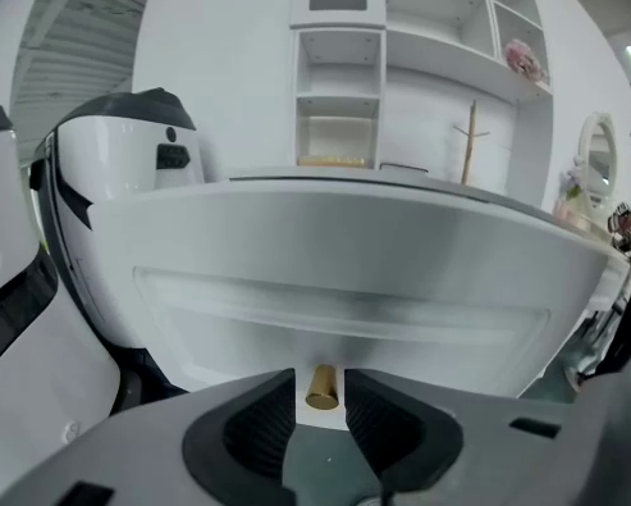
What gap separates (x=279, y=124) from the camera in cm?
80.1

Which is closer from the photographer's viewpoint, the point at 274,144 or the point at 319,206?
the point at 319,206

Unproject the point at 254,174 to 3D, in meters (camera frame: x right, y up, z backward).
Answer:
(-0.097, 0.126, -0.295)

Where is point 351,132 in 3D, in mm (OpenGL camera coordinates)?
(148, 515, -762)

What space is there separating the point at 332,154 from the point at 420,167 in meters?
0.388

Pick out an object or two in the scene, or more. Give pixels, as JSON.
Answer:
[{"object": "small brass knob", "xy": [323, 386]}]

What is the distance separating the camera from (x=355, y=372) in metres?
0.087

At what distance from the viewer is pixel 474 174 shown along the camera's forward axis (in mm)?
732

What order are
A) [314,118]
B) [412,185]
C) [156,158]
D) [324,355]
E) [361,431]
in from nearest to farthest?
[361,431] → [324,355] → [412,185] → [156,158] → [314,118]

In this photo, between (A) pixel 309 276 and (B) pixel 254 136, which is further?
(B) pixel 254 136

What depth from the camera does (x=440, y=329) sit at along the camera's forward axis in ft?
0.316

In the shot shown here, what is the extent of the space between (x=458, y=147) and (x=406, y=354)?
99.9cm

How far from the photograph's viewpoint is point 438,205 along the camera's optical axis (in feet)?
0.241

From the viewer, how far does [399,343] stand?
0.098 meters

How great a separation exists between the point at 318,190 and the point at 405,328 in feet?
0.282

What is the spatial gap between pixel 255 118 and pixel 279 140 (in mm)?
162

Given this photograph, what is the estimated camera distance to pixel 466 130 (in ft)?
2.201

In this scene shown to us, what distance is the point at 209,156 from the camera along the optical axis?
89.3cm
